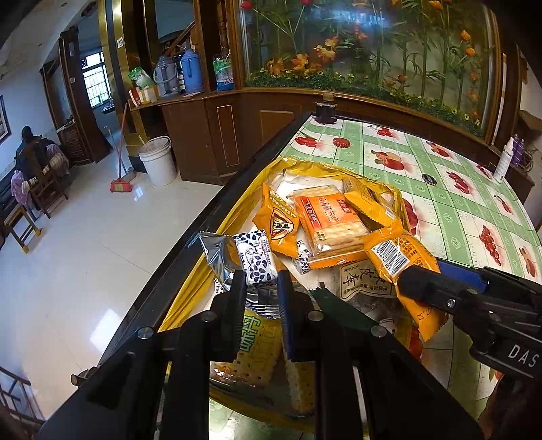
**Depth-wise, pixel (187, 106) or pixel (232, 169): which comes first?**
pixel (187, 106)

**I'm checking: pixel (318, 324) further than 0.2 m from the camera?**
No

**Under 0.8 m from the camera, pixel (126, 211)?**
No

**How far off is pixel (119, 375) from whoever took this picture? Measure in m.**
0.04

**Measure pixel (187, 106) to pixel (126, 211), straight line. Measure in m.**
1.02

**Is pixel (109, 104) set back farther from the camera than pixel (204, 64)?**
Yes

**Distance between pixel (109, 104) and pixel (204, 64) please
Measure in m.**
3.68

